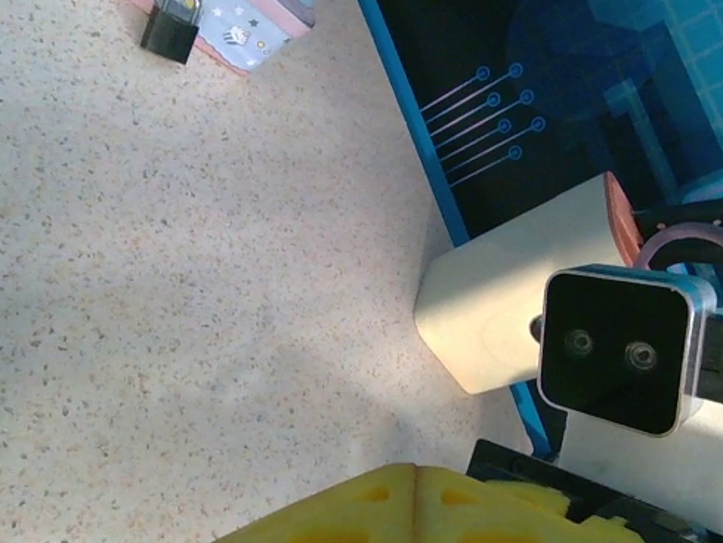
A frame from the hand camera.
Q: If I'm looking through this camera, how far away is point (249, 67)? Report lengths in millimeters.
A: Point (249, 67) sits about 470 mm away.
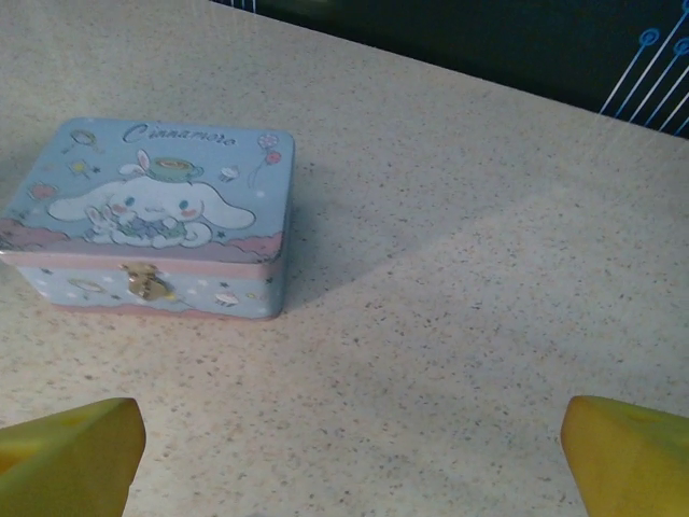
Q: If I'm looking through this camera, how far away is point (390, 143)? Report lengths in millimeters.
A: Point (390, 143) sits about 447 mm away.
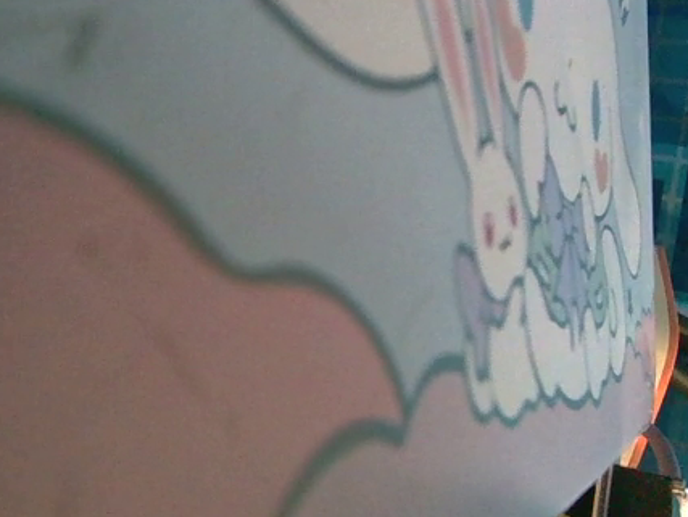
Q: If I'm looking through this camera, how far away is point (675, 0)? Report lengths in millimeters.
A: Point (675, 0) sits about 610 mm away.
